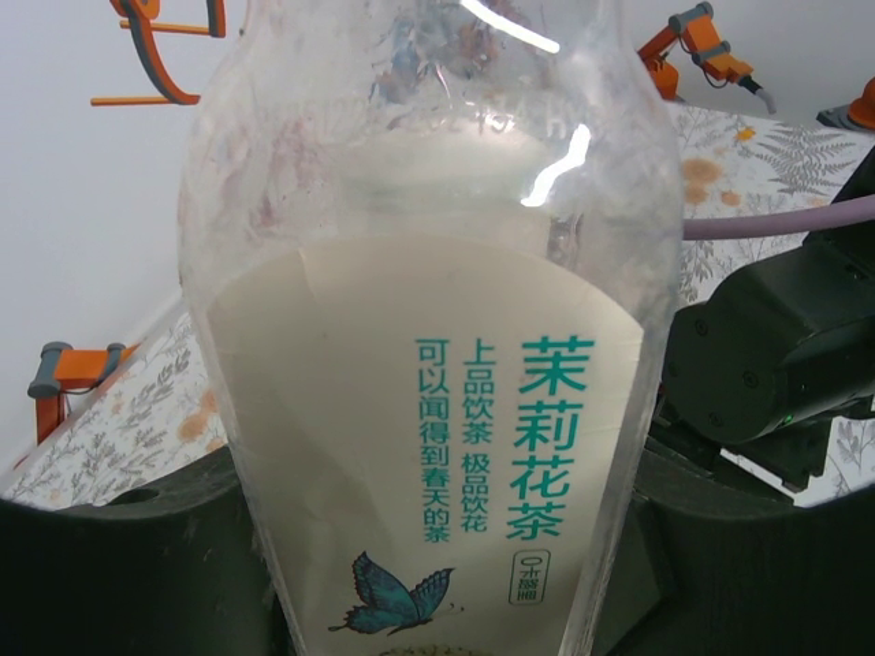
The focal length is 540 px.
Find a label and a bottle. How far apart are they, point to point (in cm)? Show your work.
Label: at (429, 388), depth ≈ 6.5 cm
Bottle: at (429, 198), depth ≈ 5.9 cm
Difference across the image ≈ 2.1 cm
Depth difference = 6.5 − 5.9 = 0.6 cm
Straight-line distance = √(difference across the image² + depth difference²) = √(2.1² + 0.6²) = 2.2 cm
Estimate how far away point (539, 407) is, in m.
0.07
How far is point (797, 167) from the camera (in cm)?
59.5
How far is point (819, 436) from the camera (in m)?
0.30
